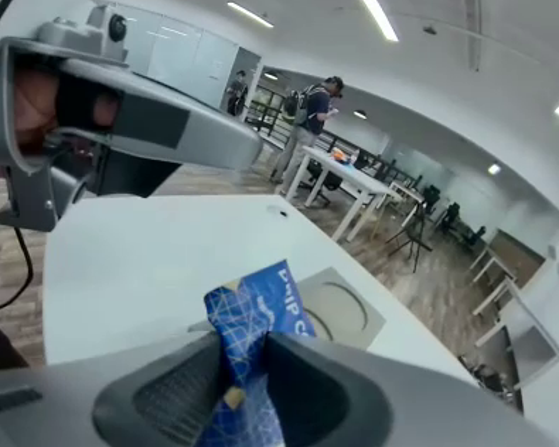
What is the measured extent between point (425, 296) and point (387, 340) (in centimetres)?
257.8

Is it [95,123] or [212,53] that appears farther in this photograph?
[212,53]

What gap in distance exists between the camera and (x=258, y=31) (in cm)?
459.1

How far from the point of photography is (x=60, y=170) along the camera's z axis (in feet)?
0.257

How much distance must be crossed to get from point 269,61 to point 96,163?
6889mm

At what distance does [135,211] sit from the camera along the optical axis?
0.330m

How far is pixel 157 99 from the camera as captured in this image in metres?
0.074

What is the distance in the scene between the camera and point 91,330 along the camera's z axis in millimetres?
154

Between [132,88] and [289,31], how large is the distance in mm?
6720

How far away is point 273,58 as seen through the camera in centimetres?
515.2

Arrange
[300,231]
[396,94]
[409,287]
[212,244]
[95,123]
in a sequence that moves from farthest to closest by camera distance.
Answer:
[396,94] > [409,287] > [300,231] > [212,244] > [95,123]

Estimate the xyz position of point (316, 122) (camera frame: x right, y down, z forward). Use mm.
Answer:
(468, -1229, 2488)

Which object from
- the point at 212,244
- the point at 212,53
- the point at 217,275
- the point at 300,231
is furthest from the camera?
the point at 212,53

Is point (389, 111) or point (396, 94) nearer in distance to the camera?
point (396, 94)

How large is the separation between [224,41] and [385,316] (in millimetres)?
6257

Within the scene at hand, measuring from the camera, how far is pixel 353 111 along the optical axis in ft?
17.506

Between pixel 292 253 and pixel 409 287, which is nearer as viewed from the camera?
pixel 292 253

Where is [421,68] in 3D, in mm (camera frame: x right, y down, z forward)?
(2679, -2808, 3149)

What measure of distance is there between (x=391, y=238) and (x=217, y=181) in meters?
2.822

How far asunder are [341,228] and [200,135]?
6.807 feet

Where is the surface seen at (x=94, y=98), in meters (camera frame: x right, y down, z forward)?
(-0.078, -0.056, 0.064)

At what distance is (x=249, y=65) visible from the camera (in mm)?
5107

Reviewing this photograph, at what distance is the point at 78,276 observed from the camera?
18.8 centimetres
